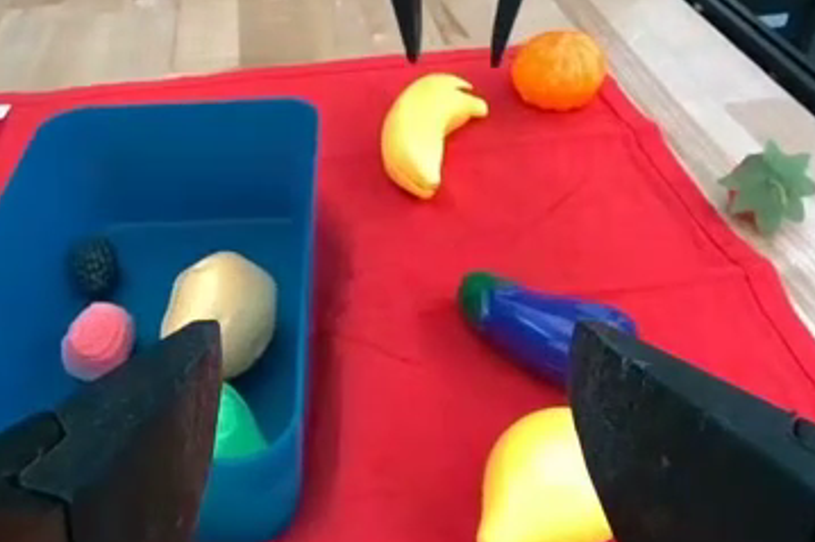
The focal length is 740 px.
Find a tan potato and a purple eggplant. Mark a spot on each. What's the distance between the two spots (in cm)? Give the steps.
Tan potato: pixel (223, 289), depth ≈ 28.4 cm
Purple eggplant: pixel (525, 320), depth ≈ 27.9 cm
Gap across the image ≈ 11.6 cm
Depth gap = 28.4 - 27.9 = 0.5 cm
Straight-line distance = √(gap across the image² + depth gap²) = √(11.6² + 0.5²) = 11.6 cm
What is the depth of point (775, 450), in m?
0.07
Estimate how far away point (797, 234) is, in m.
0.34
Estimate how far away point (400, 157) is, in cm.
37.2
